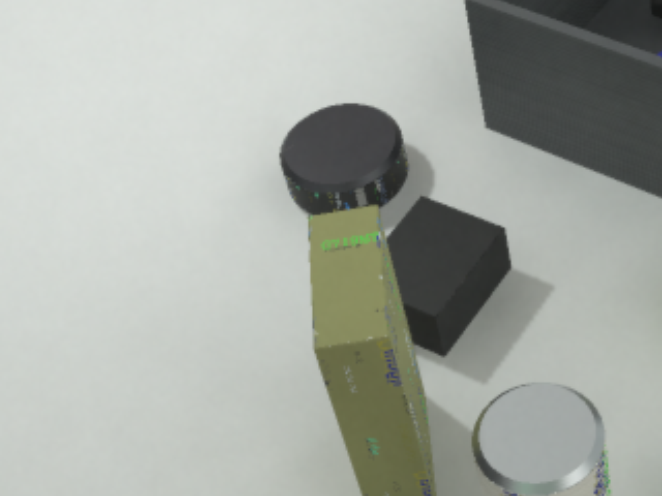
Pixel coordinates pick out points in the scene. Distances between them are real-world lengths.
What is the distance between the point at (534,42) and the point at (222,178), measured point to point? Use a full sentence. In the real scene, the point at (534,42) and the point at (222,178) are separated by 10.0 in, point to point.
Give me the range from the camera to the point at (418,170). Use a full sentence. In this image, the depth of the point at (418,170) is roughly 41.3 in.
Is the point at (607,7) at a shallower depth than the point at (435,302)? no
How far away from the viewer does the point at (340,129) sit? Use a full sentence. Seen from the camera, the point at (340,129) lies at a depth of 40.9 in.
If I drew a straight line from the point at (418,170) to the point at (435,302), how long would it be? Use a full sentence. The direct distance between the point at (418,170) and the point at (435,302) works out to 6.3 in.
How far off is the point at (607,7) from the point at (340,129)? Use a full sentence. The 3D distance between the point at (340,129) and the point at (607,7) comes to 9.4 in.
